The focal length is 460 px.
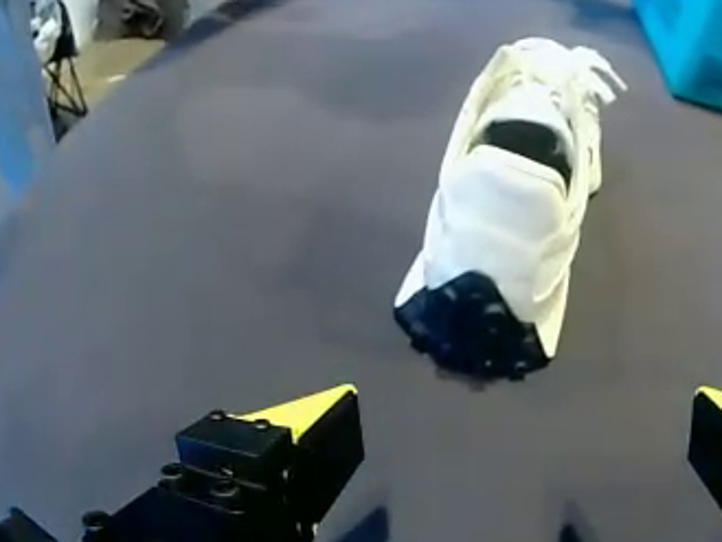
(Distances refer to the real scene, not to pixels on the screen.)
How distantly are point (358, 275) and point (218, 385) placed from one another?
10.9cm

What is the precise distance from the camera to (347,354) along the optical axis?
9.96 inches

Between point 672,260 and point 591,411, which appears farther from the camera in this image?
point 672,260

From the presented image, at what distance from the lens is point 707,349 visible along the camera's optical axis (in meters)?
0.221

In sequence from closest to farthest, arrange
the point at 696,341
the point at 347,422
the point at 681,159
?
the point at 347,422, the point at 696,341, the point at 681,159

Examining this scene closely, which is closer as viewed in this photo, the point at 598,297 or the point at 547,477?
the point at 547,477

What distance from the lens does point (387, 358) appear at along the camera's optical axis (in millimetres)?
250

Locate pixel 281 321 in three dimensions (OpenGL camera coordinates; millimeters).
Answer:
(-48, -29, -270)

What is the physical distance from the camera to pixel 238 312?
0.276 metres

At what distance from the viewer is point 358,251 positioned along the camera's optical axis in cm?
29.7

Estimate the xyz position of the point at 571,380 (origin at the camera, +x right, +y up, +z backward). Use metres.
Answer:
(0.110, -0.062, -0.226)

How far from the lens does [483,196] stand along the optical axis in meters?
0.167

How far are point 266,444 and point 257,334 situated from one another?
0.594ft

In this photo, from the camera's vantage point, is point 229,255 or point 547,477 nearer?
point 547,477

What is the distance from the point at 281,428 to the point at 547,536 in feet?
0.514

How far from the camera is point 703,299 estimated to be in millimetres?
243

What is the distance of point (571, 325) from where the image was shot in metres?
0.247

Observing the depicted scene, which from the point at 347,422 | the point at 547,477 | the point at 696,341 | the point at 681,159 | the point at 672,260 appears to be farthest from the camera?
the point at 681,159

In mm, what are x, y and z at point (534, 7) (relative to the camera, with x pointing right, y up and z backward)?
(225, 380, -551)

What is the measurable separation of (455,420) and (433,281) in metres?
0.074

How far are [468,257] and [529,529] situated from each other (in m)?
0.132

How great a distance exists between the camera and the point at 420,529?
0.192 metres

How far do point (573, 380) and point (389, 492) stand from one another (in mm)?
115
